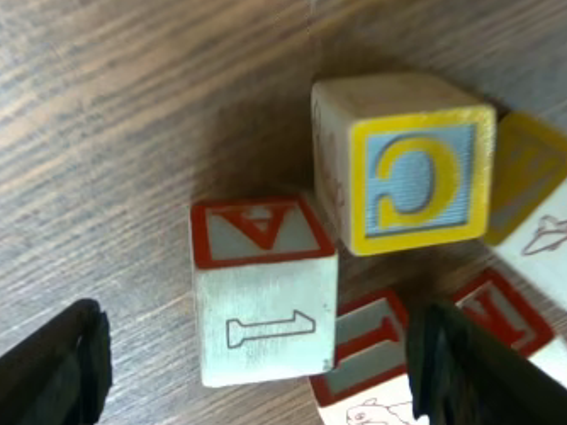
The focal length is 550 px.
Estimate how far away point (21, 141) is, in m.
0.123
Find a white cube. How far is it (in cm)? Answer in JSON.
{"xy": [263, 257], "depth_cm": 11.0}
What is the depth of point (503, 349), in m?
0.073
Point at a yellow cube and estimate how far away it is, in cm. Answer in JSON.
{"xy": [404, 130], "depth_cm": 10.3}
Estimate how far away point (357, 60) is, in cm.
12.9
